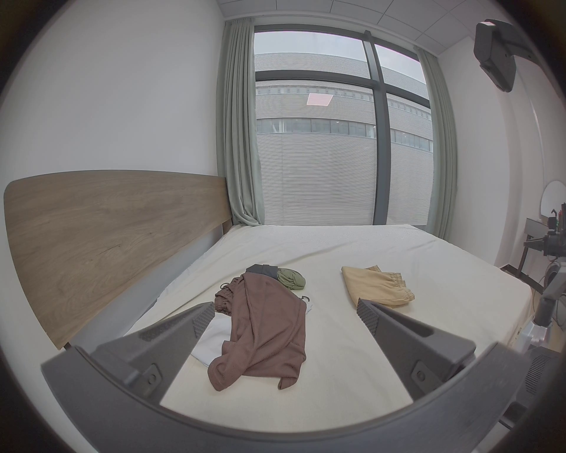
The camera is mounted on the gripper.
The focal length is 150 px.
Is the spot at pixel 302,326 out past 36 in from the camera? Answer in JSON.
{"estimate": false}
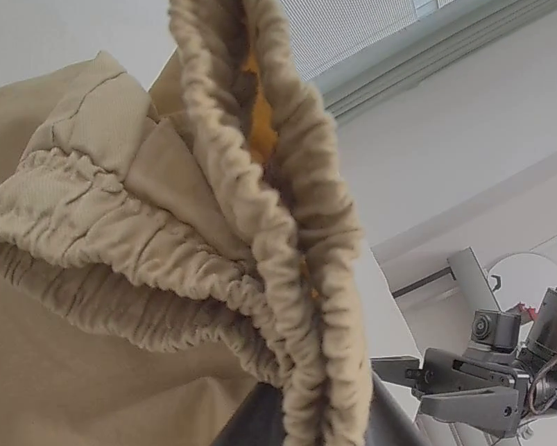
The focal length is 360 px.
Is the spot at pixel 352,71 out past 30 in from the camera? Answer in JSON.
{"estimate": true}
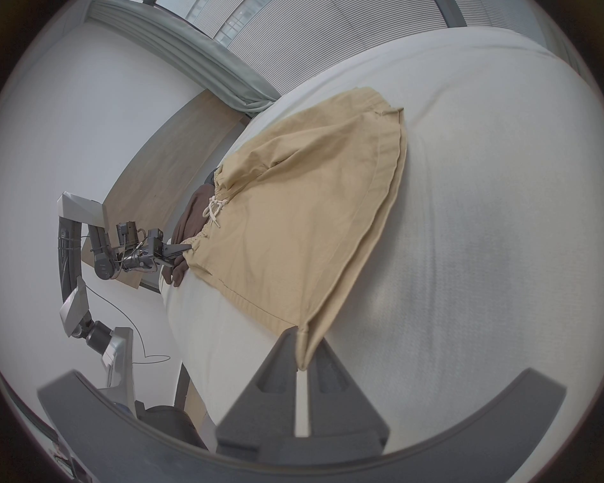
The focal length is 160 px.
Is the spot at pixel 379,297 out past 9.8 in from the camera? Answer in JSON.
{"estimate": false}
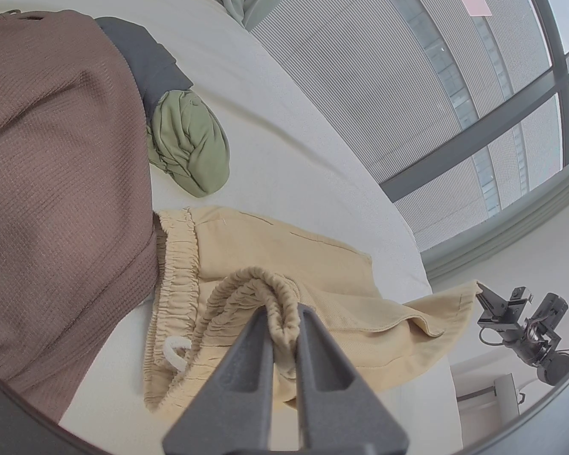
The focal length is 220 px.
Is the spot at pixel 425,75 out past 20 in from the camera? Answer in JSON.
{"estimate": true}
